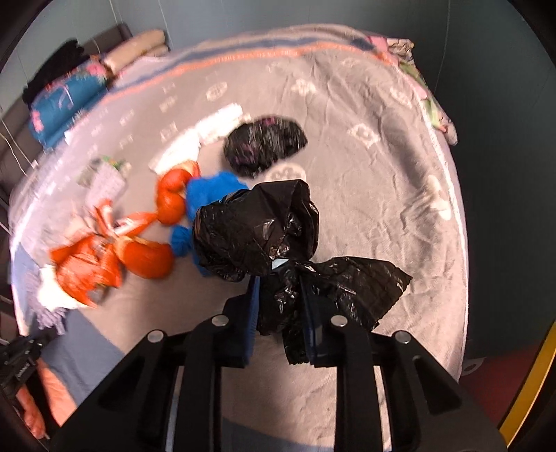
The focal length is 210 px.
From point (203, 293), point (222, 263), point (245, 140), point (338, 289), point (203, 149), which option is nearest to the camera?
point (338, 289)

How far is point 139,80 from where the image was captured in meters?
0.552

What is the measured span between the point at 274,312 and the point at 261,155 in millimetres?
158

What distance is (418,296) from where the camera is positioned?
133 millimetres

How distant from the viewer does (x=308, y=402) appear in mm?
110

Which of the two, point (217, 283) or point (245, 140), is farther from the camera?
point (245, 140)

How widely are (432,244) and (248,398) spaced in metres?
0.190

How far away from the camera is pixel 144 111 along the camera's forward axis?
0.384m

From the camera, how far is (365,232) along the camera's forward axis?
0.172 meters

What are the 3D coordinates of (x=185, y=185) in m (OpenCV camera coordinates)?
(-0.104, -0.044, 0.217)

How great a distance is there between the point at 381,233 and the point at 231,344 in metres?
0.150

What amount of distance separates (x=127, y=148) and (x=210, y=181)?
0.944ft

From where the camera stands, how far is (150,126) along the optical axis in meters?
0.339

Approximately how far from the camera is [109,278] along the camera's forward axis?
0.150 m

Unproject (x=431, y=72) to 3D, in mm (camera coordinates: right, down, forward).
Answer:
(858, -868, 734)

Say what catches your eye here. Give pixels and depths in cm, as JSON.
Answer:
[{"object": "blue bag", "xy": [212, 191], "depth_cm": 19.2}, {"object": "black plastic bag", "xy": [257, 229], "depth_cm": 11.9}]

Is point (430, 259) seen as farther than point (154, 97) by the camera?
No

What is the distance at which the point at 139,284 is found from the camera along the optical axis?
17.7 centimetres
